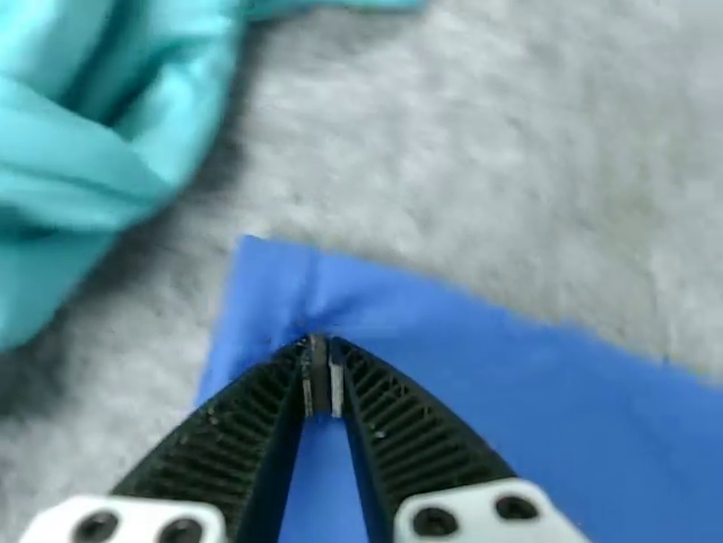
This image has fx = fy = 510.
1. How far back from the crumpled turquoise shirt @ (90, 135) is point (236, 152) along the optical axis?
roughly 1.5 inches
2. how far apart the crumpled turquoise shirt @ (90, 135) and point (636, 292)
roughly 5.2 inches
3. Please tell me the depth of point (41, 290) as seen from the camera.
roughly 3.8 inches
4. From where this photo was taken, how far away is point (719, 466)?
roughly 5.3 inches
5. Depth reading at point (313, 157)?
roughly 5.0 inches
